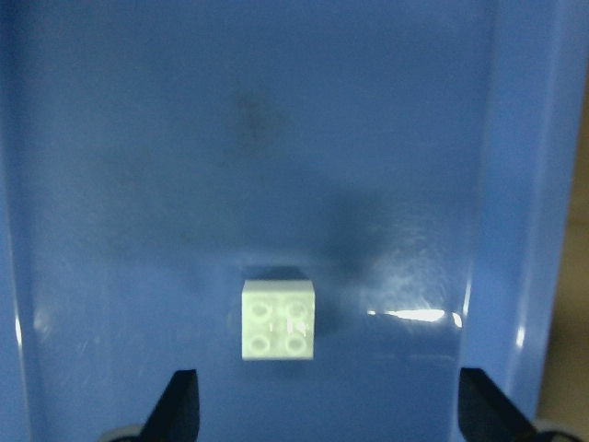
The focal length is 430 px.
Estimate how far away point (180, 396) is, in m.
0.13
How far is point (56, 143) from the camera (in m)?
0.20
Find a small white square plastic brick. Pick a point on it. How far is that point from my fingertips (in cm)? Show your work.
Where the fingertips would meet: at (329, 375), depth ≈ 16.0 cm
Small white square plastic brick: at (277, 308), depth ≈ 19.3 cm
Ahead = object depth − fingertip depth = 19.3 − 16.0 = 3.3 cm
Right of the fingertips ≈ -2.1 cm
Down from the fingertips ≈ -1.9 cm
Distance = √(ahead² + right² + down²) = √(3.3² + (-2.1)² + (-1.9)²) = 4.3 cm
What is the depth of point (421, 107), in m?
0.20
